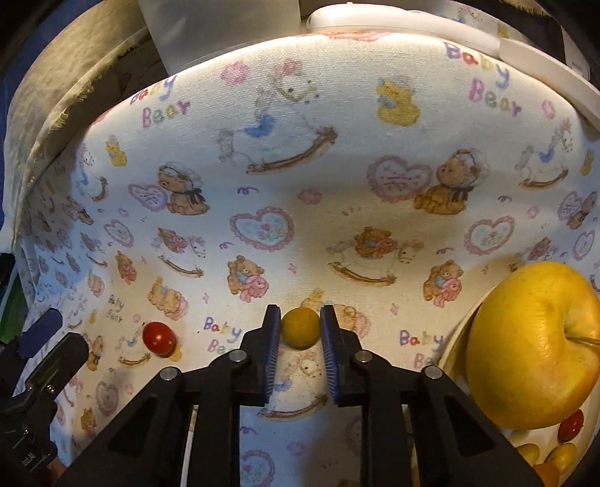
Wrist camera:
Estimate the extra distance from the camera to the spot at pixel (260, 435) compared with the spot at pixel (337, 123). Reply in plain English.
The spot at pixel (260, 435) is farther by 2.8 cm.
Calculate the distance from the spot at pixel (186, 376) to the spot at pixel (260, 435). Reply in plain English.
Around 6.9 cm.
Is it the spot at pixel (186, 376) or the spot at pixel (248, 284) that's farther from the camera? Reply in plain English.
The spot at pixel (248, 284) is further away.
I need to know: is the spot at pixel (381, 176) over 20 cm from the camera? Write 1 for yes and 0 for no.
0
